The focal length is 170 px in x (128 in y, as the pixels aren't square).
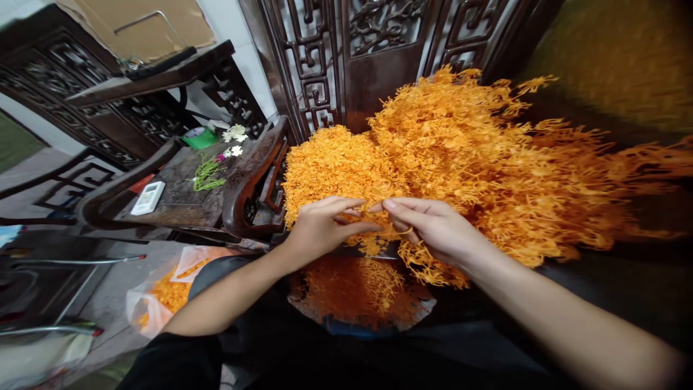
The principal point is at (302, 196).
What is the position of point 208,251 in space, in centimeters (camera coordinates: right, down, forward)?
(-34.8, 27.2, 62.6)

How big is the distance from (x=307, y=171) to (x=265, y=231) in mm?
234

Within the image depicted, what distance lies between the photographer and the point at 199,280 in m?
0.326

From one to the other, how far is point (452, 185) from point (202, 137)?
731 millimetres

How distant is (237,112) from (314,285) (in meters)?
0.746

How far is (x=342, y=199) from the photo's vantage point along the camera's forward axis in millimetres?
242

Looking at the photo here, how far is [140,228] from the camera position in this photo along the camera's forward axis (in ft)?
2.249

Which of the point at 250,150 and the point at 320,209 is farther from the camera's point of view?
the point at 250,150

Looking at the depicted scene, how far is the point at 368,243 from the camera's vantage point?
16.66 inches

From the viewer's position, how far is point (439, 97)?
1.159 ft

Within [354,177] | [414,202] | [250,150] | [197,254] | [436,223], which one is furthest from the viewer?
[197,254]

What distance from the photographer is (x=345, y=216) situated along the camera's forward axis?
29.1 centimetres

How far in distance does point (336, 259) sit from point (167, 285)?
55.6 centimetres

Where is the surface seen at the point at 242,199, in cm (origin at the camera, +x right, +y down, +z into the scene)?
(-11.6, 1.2, 32.4)

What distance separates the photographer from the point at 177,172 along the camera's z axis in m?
0.542

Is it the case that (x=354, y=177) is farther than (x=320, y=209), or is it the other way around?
(x=354, y=177)

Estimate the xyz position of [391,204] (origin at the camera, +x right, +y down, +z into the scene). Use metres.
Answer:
(0.116, 0.016, 0.223)

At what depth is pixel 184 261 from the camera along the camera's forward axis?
0.590m

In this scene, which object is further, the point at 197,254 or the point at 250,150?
the point at 197,254

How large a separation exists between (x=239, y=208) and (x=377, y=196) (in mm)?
325

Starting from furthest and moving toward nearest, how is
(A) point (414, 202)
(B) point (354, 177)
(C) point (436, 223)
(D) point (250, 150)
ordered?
(D) point (250, 150) > (B) point (354, 177) > (A) point (414, 202) > (C) point (436, 223)

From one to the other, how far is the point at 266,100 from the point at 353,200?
0.626 meters

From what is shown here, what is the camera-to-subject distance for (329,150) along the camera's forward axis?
1.494 ft
